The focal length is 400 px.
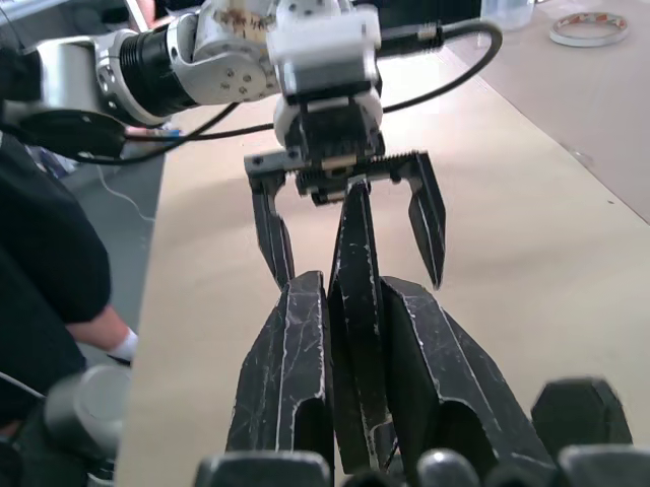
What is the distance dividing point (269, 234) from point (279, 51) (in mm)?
91

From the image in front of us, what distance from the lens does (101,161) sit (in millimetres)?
311

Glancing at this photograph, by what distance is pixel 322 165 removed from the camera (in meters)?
0.199

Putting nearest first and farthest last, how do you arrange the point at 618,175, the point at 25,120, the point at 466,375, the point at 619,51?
the point at 466,375 → the point at 25,120 → the point at 618,175 → the point at 619,51

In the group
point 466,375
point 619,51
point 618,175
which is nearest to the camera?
point 466,375

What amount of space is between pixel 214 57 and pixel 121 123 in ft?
0.310

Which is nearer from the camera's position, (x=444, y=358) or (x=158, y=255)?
(x=444, y=358)

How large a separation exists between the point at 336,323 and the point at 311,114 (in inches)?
5.11

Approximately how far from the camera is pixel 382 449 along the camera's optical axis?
3.18 inches

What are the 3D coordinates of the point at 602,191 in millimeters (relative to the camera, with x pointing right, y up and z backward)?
(227, 39, -323)

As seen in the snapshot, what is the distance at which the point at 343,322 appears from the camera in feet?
0.262

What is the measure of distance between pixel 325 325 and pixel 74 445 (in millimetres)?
399

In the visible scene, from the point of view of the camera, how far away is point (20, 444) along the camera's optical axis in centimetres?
34.0

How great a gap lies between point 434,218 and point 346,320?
4.99 inches

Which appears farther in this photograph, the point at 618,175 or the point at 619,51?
the point at 619,51

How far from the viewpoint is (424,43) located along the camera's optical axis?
0.200 m

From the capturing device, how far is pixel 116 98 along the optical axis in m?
0.283

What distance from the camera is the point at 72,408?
1.170 ft

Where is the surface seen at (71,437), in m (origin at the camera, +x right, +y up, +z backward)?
(-0.227, -0.178, -0.353)

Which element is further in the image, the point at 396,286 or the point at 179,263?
the point at 179,263

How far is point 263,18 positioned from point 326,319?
0.753 ft

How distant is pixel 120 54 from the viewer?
0.909 feet

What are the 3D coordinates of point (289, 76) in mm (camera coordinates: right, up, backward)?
(-15, 70, -170)
